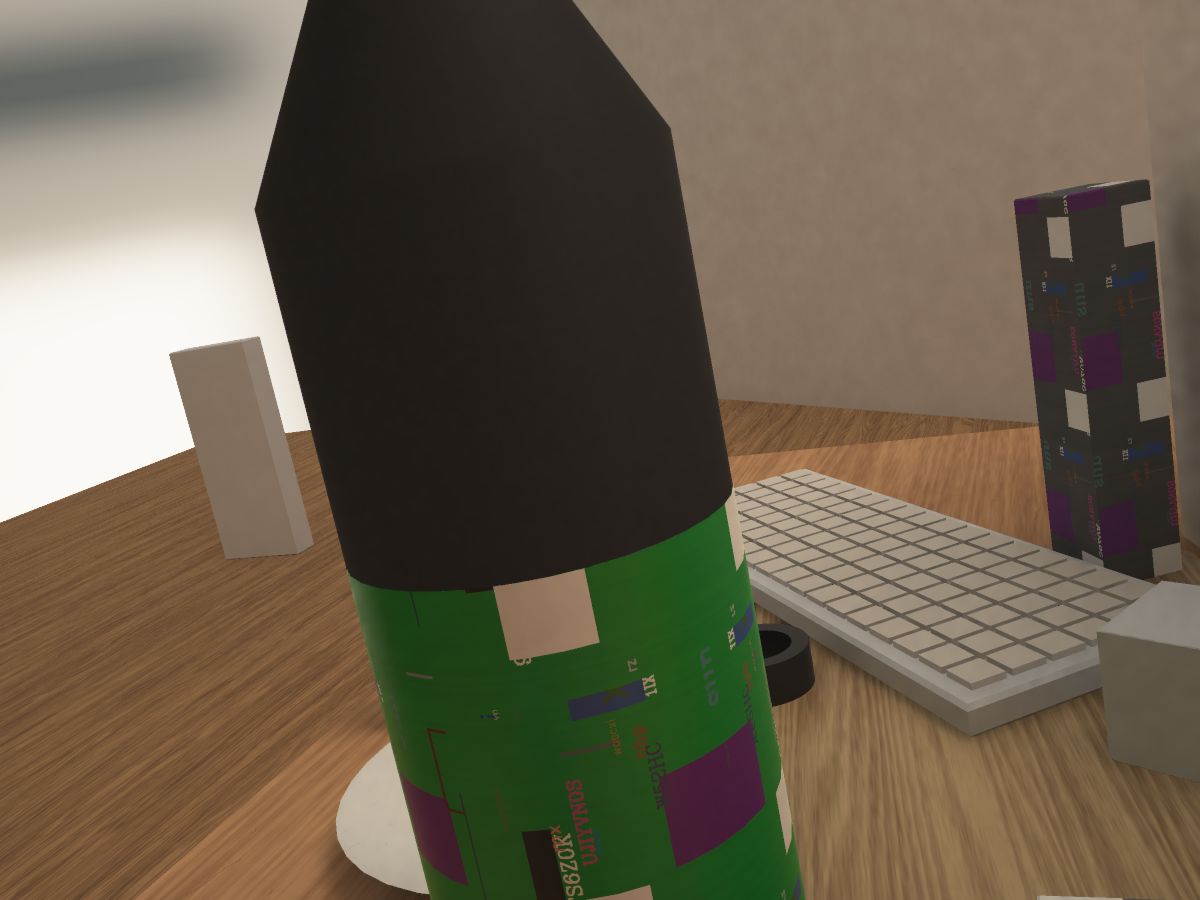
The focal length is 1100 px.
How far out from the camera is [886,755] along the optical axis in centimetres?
41.7

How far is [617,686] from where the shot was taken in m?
0.21

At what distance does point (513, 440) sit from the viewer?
0.20 m

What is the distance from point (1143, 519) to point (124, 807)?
1.94 m

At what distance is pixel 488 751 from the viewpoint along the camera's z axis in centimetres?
21.7

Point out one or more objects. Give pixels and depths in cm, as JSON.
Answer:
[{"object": "box", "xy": [1100, 375], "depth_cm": 50.1}]

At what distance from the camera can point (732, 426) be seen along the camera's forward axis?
4.08 m

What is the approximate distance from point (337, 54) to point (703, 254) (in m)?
4.36

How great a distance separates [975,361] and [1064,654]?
10.438 ft

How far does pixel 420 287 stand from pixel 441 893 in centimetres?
13.4

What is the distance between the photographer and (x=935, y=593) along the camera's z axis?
514mm

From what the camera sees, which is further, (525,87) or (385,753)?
(385,753)

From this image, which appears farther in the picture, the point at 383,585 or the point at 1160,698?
the point at 1160,698

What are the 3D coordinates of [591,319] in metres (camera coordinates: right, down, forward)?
(-0.002, -0.024, 0.202)

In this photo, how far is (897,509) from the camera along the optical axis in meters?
0.64

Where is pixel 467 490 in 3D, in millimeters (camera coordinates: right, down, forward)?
(-24, 7, 204)

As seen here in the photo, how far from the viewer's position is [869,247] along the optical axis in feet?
12.10

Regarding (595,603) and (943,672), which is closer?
(595,603)
